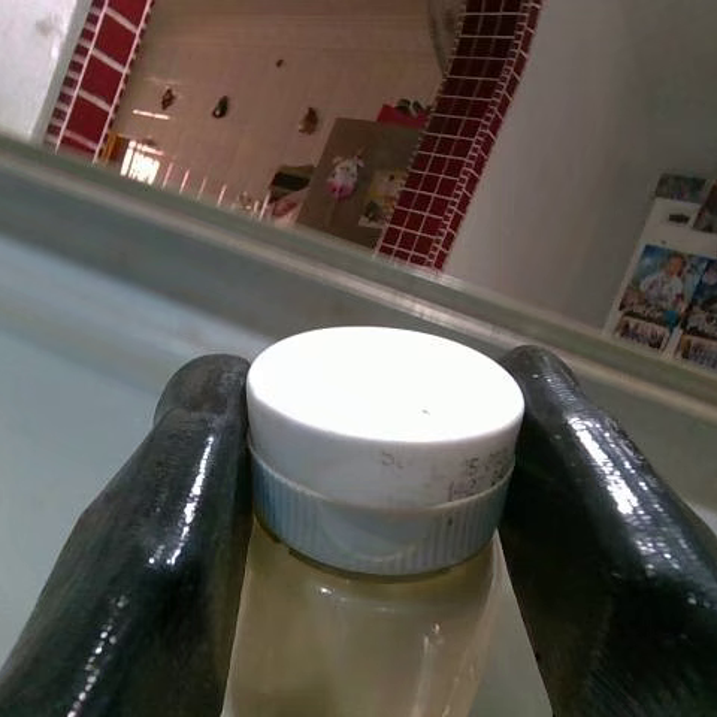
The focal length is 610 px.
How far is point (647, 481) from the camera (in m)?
0.065
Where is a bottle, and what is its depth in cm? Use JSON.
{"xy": [384, 462], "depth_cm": 6.7}
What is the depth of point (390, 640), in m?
0.077
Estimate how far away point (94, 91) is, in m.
0.864
